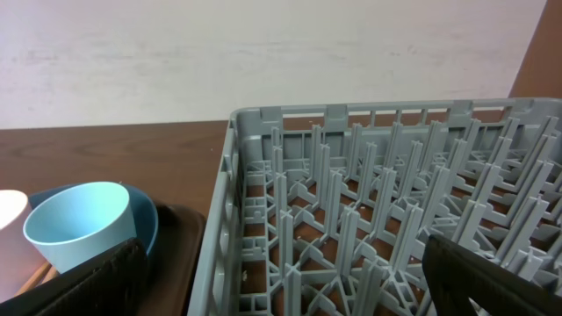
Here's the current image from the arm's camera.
Placing a thin print of this photo face up on a lightbox and looking down, which side would the light blue cup appear on: left or right?

Left.

If a tag for the gripper must sit beside it facing the light blue cup, should it go on the gripper's right or left side?

Left.

